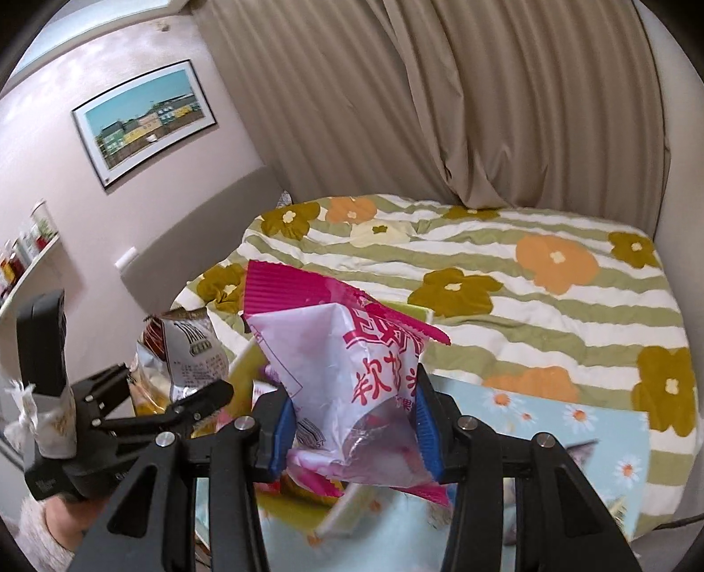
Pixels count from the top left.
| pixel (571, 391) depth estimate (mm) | 420 |
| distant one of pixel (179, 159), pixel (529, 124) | pixel (179, 159) |
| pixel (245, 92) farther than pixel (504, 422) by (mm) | 874 |
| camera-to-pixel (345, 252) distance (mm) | 1084 |
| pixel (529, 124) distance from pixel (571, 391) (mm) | 999 |
